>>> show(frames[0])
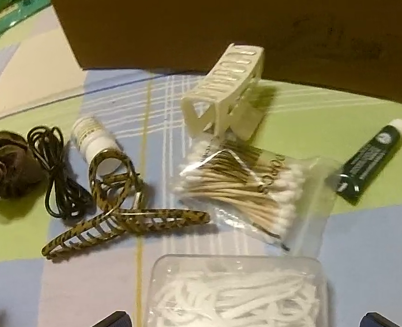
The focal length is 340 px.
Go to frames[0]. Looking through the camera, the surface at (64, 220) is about 22.8 cm away.
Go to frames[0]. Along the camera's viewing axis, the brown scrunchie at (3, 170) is 22.0 cm out.
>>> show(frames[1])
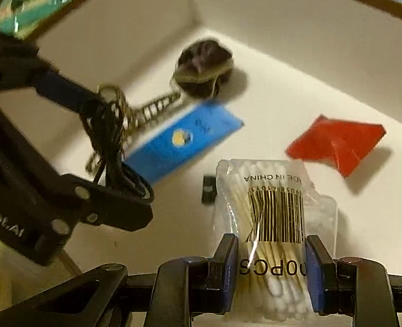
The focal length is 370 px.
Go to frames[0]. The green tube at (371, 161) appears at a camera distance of 20.5 cm.
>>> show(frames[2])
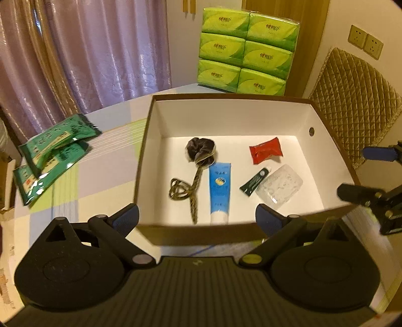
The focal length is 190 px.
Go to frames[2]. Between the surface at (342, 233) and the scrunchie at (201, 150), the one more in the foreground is the surface at (342, 233).
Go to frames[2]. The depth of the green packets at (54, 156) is 34.4 cm.
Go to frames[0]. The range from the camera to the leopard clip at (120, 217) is 20.1 cm.
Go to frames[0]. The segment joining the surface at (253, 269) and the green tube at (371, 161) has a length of 11.0 cm.
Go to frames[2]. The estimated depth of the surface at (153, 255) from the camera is 26.6 cm.
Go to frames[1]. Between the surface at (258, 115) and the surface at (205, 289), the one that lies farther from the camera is the surface at (258, 115).
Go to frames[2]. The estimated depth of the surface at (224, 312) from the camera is 3.7 cm.
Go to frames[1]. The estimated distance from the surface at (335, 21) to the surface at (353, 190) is 12.9 cm.
